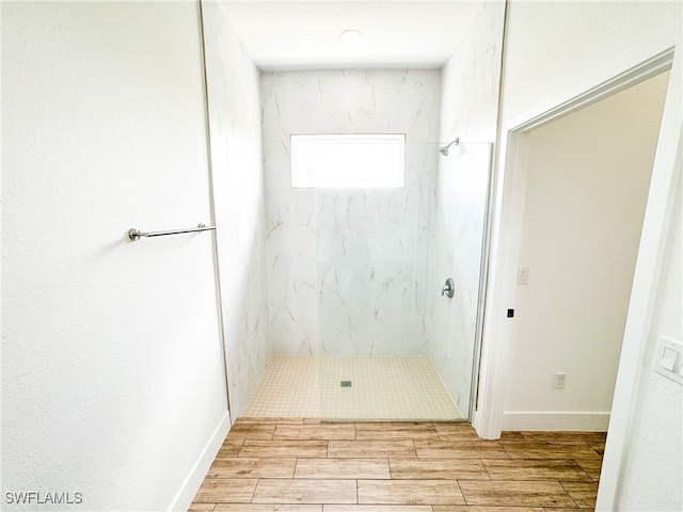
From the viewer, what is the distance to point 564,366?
1.85m

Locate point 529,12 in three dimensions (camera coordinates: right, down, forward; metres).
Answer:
(0.94, -1.22, 1.39)

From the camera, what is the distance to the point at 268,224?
2.83 metres

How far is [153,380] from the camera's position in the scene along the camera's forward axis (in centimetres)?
117

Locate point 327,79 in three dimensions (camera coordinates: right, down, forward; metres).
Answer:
(-0.13, -1.65, 2.60)

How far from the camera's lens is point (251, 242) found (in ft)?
7.97

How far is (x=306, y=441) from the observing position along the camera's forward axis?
186 cm

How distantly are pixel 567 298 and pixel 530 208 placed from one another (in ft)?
2.08

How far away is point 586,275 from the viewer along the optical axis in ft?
5.74

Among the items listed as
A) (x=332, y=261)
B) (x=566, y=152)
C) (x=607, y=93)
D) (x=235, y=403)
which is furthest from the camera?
(x=332, y=261)

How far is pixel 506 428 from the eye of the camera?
6.28 feet

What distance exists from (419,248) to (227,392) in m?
1.88

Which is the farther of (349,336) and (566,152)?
(349,336)

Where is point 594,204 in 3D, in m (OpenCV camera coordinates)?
(1.53, -0.31, 1.68)

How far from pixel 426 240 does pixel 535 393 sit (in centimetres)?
135

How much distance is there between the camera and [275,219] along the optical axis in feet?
9.25

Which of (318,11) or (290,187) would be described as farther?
(290,187)

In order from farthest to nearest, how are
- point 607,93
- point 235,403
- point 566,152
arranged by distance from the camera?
point 235,403, point 566,152, point 607,93

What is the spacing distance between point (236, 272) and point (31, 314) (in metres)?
1.36

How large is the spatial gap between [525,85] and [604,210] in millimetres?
913

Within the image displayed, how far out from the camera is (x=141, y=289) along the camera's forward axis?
43.1 inches

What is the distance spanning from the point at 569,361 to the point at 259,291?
2449 mm

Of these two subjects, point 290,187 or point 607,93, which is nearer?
point 607,93
